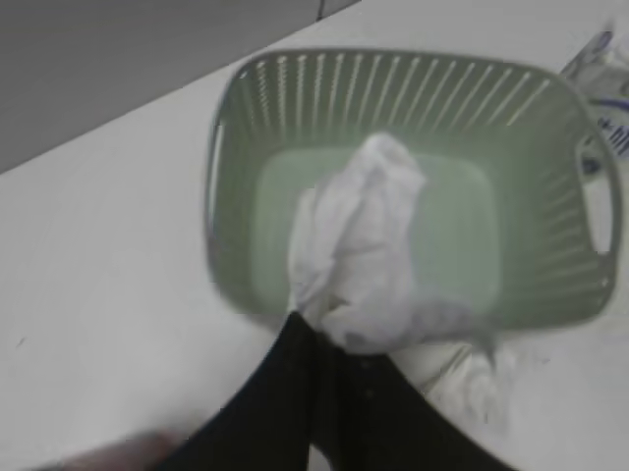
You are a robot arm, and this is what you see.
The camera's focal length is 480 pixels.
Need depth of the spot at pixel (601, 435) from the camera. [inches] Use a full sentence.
The estimated depth of the spot at pixel (601, 435) from the camera is 12.2 inches.

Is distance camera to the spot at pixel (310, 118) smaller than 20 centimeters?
No

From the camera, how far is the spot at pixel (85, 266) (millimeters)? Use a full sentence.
The camera sees the spot at pixel (85, 266) at a depth of 302 millimeters.

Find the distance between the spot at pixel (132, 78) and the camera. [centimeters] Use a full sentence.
The spot at pixel (132, 78) lies at roughly 32.6 centimeters from the camera.

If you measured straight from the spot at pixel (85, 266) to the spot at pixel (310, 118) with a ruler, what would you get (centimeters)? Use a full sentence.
The segment joining the spot at pixel (85, 266) and the spot at pixel (310, 118) has a length of 17.4 centimeters.

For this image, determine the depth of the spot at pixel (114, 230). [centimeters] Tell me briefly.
The spot at pixel (114, 230) sits 31.2 centimeters from the camera.

